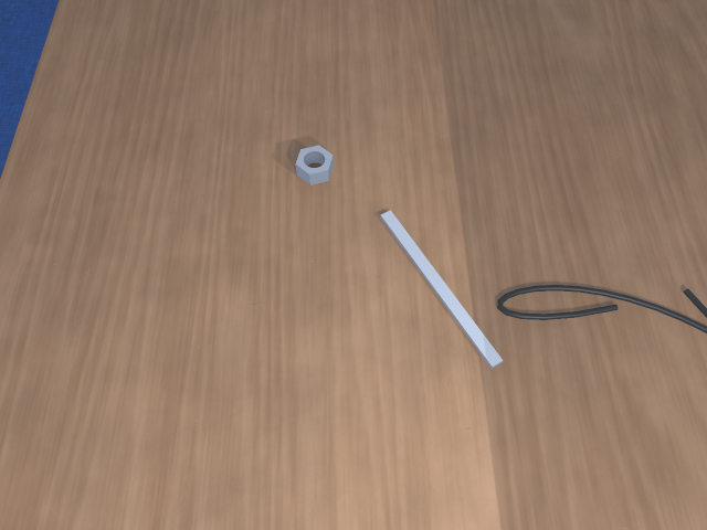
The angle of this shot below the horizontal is 59°.
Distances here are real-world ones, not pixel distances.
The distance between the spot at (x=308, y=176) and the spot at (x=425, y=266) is 14.1 centimetres.
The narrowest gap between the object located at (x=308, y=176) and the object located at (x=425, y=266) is 6.5 centimetres.
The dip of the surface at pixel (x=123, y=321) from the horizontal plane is 0°.
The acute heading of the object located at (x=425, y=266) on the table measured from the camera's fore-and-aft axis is 31°.
